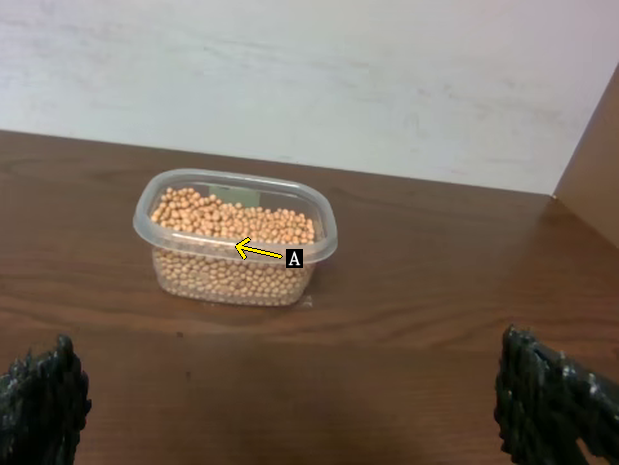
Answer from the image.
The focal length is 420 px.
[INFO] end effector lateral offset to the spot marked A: 3.3 centimeters to the left.
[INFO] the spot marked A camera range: 29.9 centimeters.
